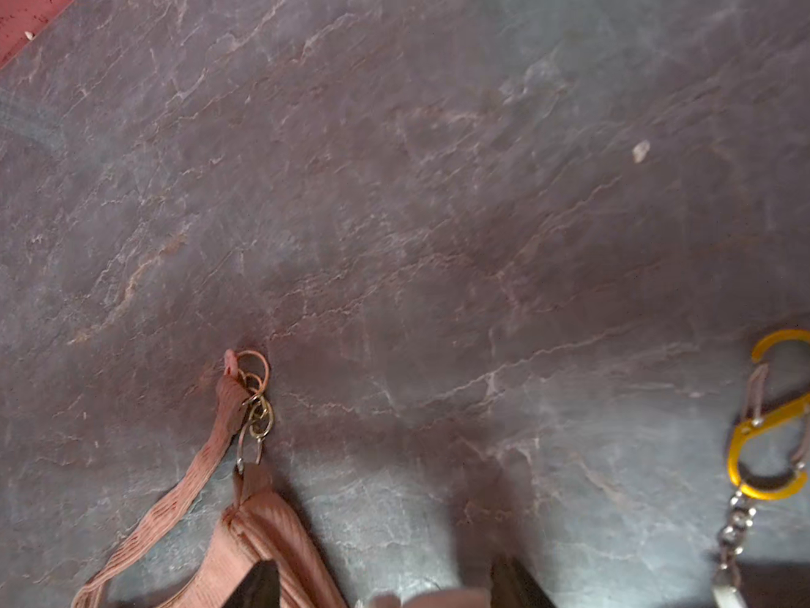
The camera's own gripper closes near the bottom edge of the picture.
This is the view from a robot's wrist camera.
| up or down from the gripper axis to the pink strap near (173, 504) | down |
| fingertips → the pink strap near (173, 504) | 0.244 metres |
